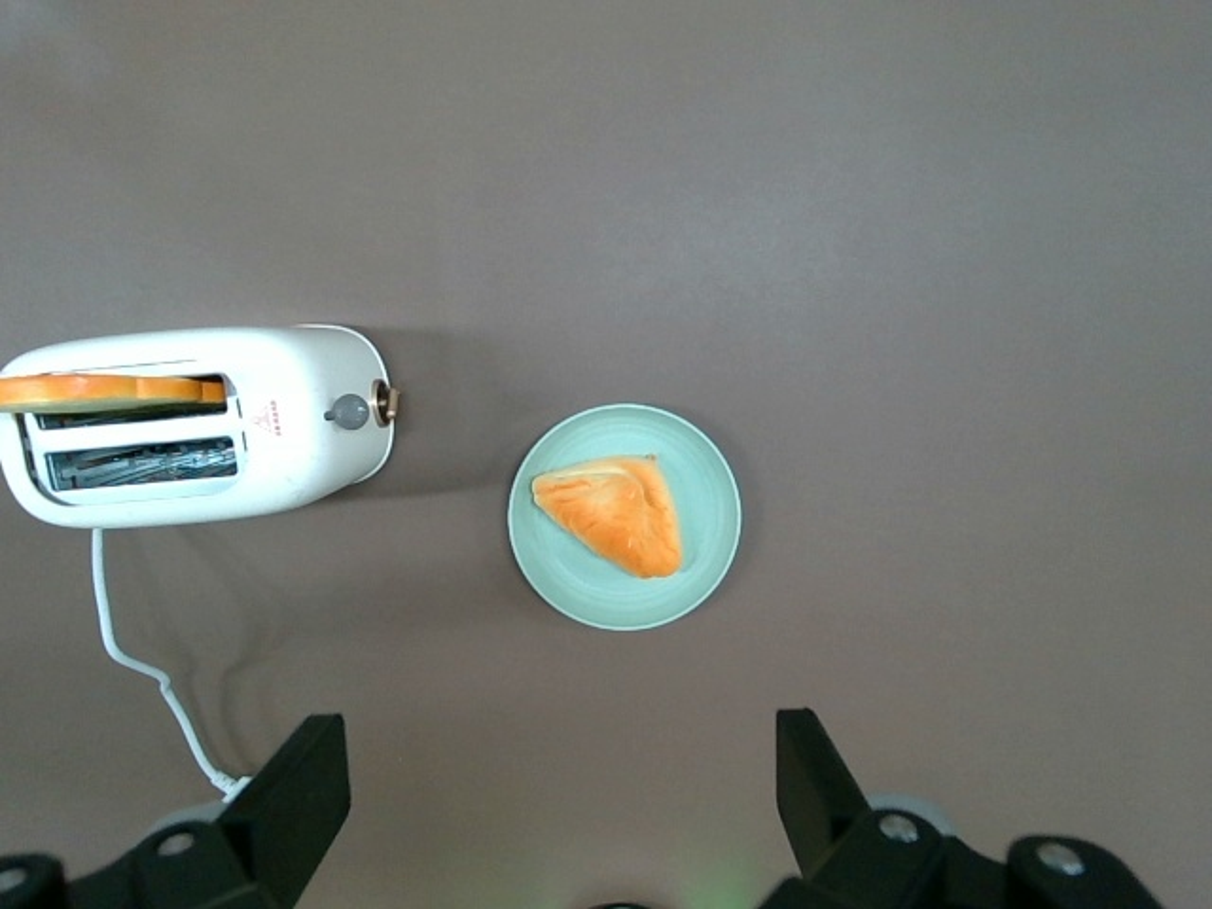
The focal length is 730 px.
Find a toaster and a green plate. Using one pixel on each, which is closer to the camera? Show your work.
Toaster: at (296, 427), depth ≈ 47.7 cm
Green plate: at (578, 582), depth ≈ 64.8 cm
Comparison: 47.7 < 64.8
Closer: toaster
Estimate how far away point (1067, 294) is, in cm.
62.2
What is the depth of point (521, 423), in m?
0.639
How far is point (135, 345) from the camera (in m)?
0.467
